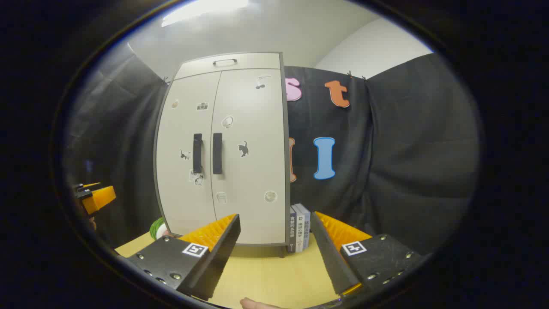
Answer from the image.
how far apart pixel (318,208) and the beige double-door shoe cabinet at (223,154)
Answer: 79.0 cm
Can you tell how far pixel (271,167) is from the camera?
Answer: 45.3 cm
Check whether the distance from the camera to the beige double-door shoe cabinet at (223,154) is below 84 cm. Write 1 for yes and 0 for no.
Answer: 1
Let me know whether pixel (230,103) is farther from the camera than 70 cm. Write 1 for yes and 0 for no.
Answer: 0
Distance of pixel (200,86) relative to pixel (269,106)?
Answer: 31.8 cm
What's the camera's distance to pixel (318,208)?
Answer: 89.1 cm
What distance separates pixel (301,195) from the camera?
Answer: 88.0 cm
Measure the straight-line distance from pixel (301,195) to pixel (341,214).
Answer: 40.4 cm
